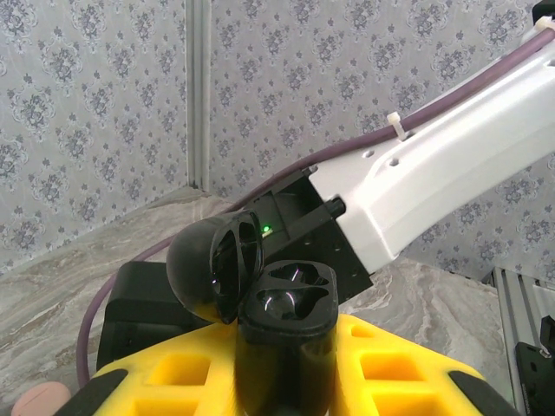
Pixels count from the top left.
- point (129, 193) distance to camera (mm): 741
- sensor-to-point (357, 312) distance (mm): 532
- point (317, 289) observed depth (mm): 80
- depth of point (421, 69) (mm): 619
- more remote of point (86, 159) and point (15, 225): point (86, 159)
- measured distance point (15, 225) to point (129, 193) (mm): 231
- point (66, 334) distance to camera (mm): 435
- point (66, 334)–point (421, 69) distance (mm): 703
